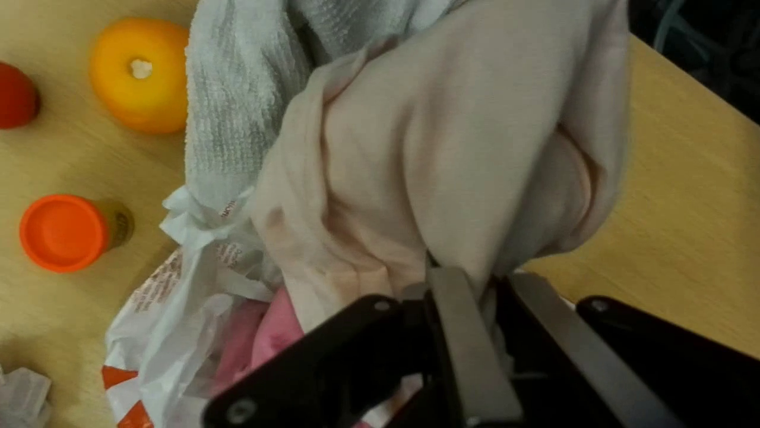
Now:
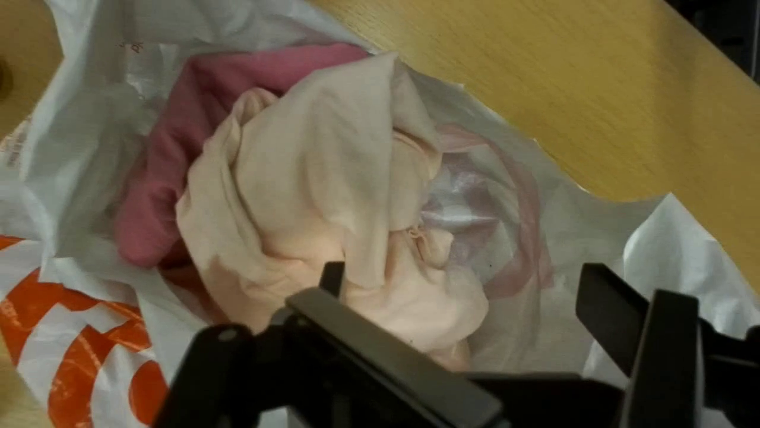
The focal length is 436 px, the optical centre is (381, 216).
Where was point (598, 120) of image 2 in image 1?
[671, 252]
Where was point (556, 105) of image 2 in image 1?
[624, 238]
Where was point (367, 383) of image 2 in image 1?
on the gripper
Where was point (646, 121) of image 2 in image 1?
[728, 254]
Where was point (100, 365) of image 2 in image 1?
out of view
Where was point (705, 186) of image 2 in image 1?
out of view
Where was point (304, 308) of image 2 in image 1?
on the gripper
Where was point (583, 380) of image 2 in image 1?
on the gripper
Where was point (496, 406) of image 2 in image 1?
on the gripper
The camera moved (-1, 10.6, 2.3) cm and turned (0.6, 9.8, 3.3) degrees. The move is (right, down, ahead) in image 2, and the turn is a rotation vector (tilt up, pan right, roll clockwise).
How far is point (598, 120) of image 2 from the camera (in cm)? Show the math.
In image 1: (671, 252)
Lens distortion: small
Corrected for the turn = (671, 252) rotated by (-0.6, -9.8, -3.3) degrees = (575, 240)
Parallax in y = 240 - 120 = 120 px
Pixels from centre = 240 - 216 = 24 px
Depth = (focal length * move down - pixels from centre * move ahead) / parallax = (436 * 10.6 - 24 * 2.3) / 120 = (4621.6 - 55.2) / 120 = 4566.4 / 120 = 38.1 cm
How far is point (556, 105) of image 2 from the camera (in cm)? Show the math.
In image 1: (624, 238)
Lens distortion: small
Corrected for the turn = (624, 238) rotated by (-0.6, -9.8, -3.3) degrees = (535, 230)
Parallax in y = 230 - 105 = 125 px
Pixels from centre = 230 - 216 = 14 px
Depth = (focal length * move down - pixels from centre * move ahead) / parallax = (436 * 10.6 - 14 * 2.3) / 125 = (4621.6 - 32.2) / 125 = 4589.4 / 125 = 36.7 cm
